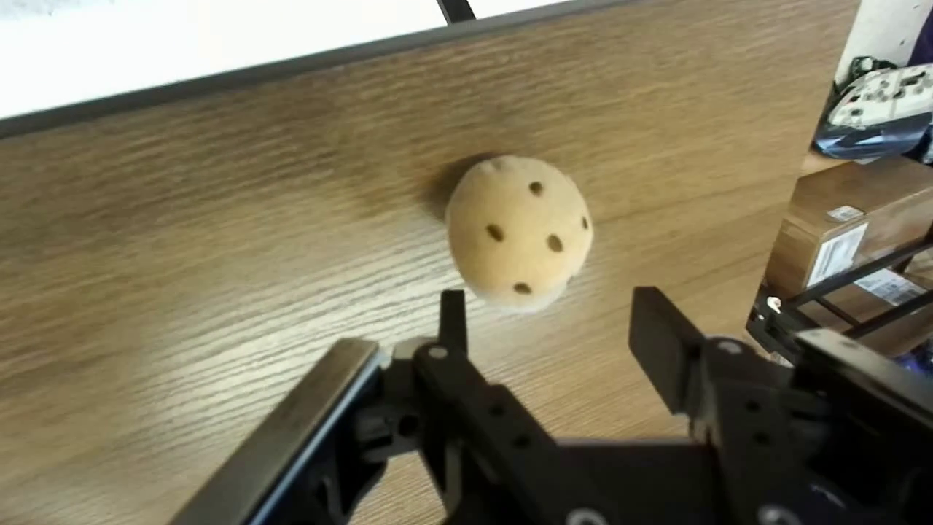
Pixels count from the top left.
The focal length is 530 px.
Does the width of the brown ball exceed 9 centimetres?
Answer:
Nope.
